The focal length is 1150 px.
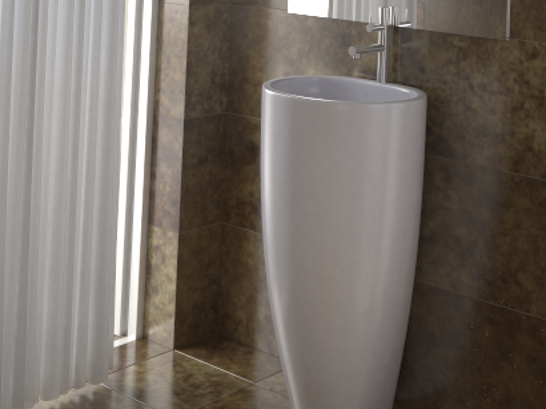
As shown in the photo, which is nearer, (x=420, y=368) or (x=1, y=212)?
(x=1, y=212)

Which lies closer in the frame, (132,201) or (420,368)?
(420,368)

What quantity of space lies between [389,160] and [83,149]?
884 millimetres

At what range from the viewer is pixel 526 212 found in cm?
325

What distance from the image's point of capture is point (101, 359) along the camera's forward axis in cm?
358

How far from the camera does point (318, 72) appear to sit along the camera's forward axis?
3621 mm

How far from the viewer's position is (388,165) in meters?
3.15

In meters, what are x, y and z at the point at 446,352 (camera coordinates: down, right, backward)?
(0.38, 0.48, -3.50)

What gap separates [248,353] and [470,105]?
114 cm

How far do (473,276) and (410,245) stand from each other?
22 cm

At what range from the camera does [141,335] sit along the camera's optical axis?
4.01m

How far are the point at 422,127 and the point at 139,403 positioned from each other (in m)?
1.12

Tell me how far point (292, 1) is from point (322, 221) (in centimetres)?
80

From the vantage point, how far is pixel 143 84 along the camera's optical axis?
12.5 ft

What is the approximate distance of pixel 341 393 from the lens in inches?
132

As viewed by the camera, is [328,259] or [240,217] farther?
[240,217]

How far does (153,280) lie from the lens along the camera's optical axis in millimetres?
3940

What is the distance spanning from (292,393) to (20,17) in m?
1.25

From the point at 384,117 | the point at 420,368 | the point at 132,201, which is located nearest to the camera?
the point at 384,117

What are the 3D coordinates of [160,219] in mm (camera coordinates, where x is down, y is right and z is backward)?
(42, -360, -3881)

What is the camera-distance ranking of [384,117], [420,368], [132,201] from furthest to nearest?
1. [132,201]
2. [420,368]
3. [384,117]

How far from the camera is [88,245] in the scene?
3475 mm

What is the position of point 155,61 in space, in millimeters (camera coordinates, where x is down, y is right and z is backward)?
(-443, -381, -3789)
